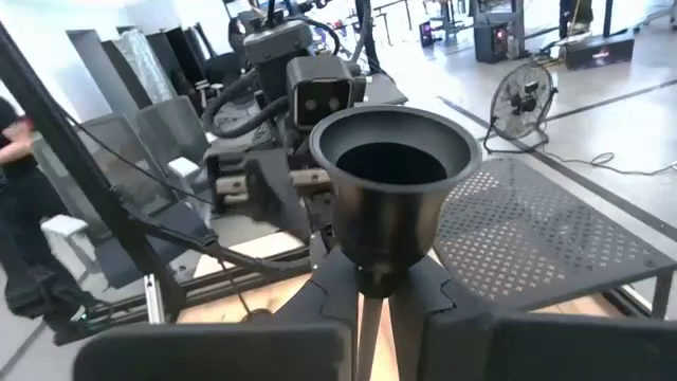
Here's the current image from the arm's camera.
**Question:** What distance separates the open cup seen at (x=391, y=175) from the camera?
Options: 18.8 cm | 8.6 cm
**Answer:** 8.6 cm

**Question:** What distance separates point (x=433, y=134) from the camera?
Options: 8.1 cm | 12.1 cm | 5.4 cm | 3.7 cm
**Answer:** 8.1 cm

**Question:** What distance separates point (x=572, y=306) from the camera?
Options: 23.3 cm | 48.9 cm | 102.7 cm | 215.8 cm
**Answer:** 48.9 cm

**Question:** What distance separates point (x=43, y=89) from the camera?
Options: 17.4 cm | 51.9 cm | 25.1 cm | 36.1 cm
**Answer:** 51.9 cm

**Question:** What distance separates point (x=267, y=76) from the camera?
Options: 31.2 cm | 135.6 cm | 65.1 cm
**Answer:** 31.2 cm

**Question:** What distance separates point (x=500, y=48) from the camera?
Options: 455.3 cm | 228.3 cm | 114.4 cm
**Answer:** 455.3 cm

